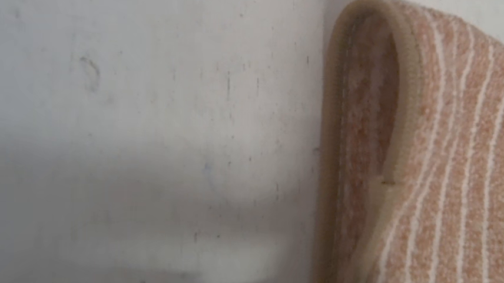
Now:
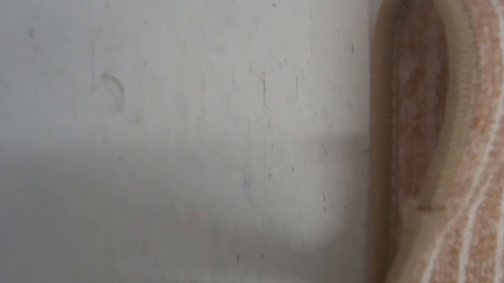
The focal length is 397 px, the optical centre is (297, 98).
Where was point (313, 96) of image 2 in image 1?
[271, 96]
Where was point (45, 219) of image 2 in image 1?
[14, 185]
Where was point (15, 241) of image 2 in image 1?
out of view
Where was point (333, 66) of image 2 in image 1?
[290, 72]
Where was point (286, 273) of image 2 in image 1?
[239, 255]
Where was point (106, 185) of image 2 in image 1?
[76, 158]
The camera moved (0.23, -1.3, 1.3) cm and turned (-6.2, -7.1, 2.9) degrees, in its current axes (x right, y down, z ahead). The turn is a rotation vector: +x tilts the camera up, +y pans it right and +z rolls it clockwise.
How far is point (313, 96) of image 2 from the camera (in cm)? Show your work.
In image 1: (271, 96)
Lens distortion: small
Without the rotation = (271, 96) rotated by (6.2, 7.1, -2.9) degrees = (319, 53)
Disparity in y = 53 − 96 = -43 px
Pixels from centre = 53 − 98 = -45 px
Depth = (focal length × move down − pixels from centre × move ahead) ÷ disparity = (397 × (-1.3) − (-45) × 1.3) ÷ (-43) = (-516.1 − (-58.5)) ÷ (-43) = -457.6 ÷ (-43) = 10.6 cm
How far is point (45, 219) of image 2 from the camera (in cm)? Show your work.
In image 1: (14, 185)
Lens distortion: small, but non-square pixels can throw off triangulation
Estimated depth ≈ 8.3 cm
